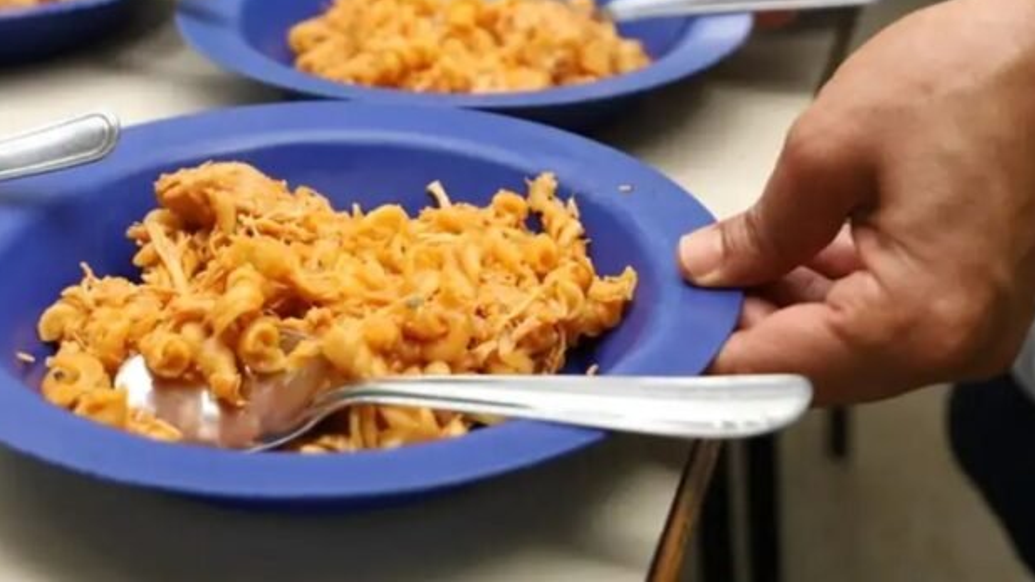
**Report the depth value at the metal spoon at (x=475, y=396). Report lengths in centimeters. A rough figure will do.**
~57 cm

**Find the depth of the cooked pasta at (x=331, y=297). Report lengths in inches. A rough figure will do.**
~24 in

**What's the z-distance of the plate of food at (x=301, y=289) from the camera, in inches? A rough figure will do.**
~24 in

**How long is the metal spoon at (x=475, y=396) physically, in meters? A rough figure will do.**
~0.17 m

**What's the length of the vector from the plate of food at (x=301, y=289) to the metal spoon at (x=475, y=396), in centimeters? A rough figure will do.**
~7 cm

